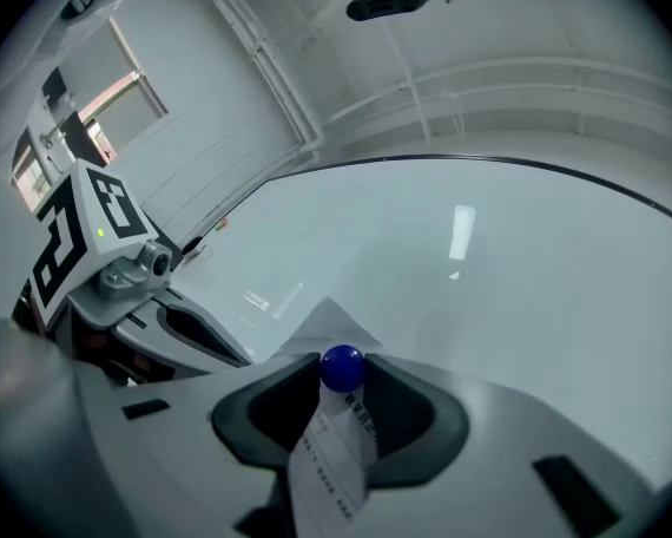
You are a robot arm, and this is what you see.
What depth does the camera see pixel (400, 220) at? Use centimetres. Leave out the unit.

18.2

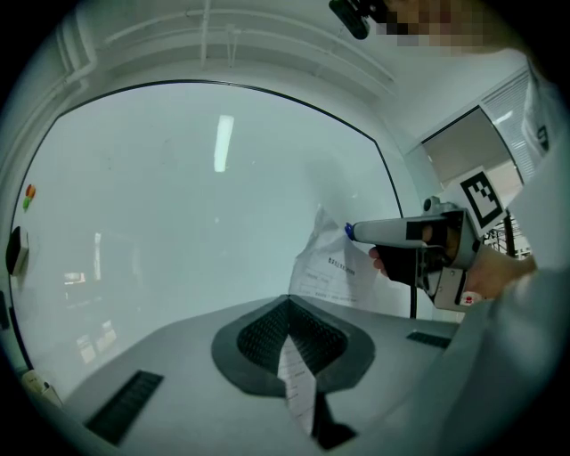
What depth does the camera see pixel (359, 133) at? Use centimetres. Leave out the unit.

38.9

